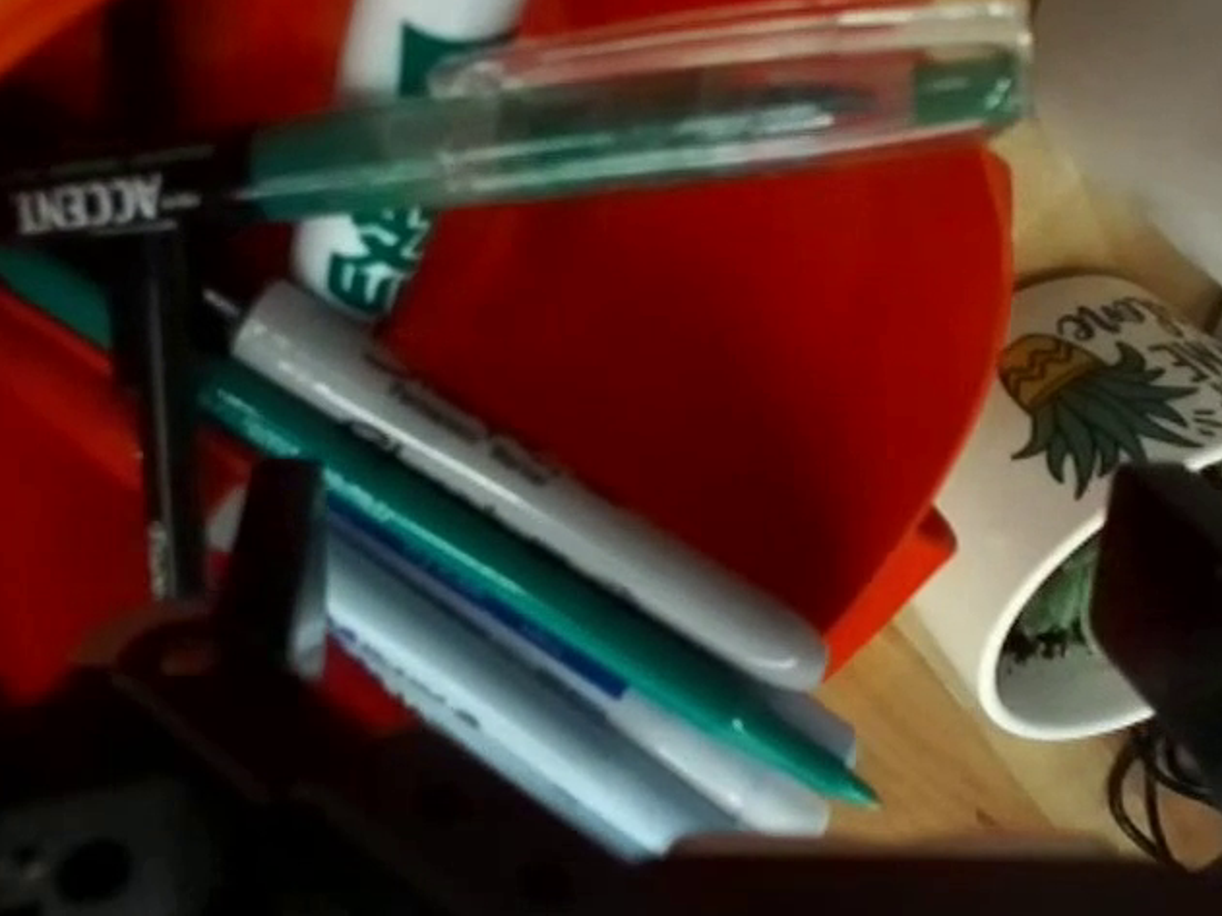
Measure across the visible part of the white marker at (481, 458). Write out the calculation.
True span ~ 8.2 cm
Edges: (248, 311), (822, 674)
Span in pixels = sqrt((822 - 248)**2 + (674 - 311)**2) = 679 px
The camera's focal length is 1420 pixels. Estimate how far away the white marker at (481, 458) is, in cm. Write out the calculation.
Depth = focal length * true span / span in pixels = 1420 * 8.2 / 679 = 17.1 cm
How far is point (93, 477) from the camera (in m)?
0.190
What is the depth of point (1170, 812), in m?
0.462
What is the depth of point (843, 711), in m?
0.366
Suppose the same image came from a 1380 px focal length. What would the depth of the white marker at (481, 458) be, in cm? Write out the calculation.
Depth = focal length * true span / span in pixels = 1380 * 8.2 / 679 = 16.7 cm
